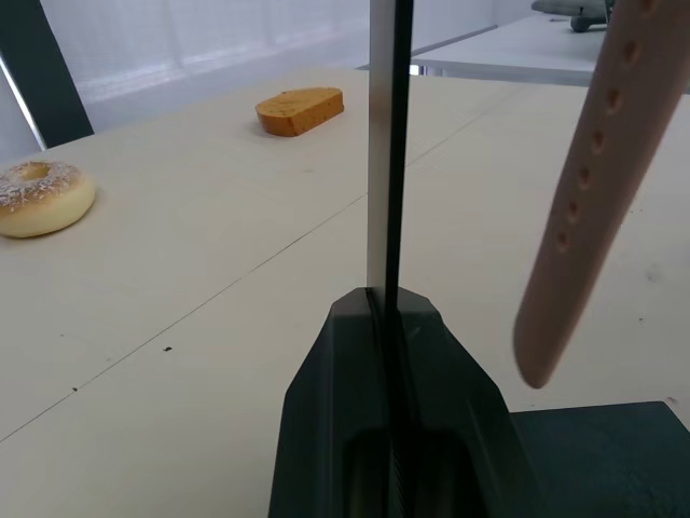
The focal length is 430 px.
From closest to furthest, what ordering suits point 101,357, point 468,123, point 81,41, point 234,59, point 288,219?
point 101,357
point 288,219
point 468,123
point 81,41
point 234,59

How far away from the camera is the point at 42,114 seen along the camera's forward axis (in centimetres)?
61.3

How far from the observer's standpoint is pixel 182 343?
0.699 feet

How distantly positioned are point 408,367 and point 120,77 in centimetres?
79.3

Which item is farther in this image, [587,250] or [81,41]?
[81,41]

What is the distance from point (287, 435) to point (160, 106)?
2.678 feet

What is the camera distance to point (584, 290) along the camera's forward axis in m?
0.07

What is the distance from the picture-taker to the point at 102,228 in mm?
327

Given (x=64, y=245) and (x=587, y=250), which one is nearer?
(x=587, y=250)

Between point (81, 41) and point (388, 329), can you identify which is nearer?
point (388, 329)

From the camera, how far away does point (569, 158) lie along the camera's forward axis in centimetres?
6.3

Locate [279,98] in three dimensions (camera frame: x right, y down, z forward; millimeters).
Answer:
(-73, -192, 507)

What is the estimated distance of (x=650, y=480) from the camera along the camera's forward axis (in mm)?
111

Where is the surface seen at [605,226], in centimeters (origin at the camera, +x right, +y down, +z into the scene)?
(3.8, -0.5, 6.1)

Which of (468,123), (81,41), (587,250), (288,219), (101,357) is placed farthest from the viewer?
(81,41)

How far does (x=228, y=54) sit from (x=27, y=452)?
2.644ft

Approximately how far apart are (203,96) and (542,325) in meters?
0.86

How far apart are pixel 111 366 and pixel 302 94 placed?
39.8 cm

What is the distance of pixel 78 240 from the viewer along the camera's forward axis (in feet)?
1.03

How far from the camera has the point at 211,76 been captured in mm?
806

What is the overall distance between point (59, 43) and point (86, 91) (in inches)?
2.74

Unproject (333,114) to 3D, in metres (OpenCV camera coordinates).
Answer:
(-0.009, -0.170, 0.500)

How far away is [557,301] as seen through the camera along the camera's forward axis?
65 millimetres
